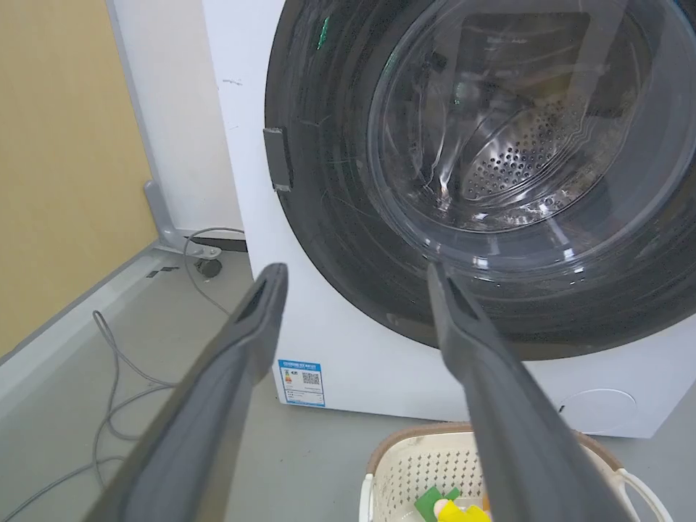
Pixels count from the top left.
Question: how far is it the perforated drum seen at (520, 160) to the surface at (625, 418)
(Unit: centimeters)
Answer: roughly 43.5 cm

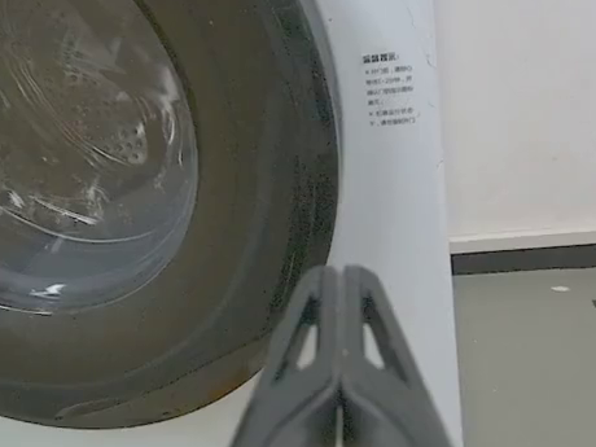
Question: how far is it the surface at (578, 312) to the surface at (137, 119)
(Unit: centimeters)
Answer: roughly 70.9 cm

